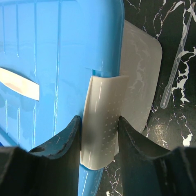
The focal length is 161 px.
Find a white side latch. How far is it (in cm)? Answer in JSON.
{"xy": [106, 98], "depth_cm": 11.9}
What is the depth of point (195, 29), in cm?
23.1
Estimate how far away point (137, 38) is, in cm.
17.2
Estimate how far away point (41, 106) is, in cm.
18.5
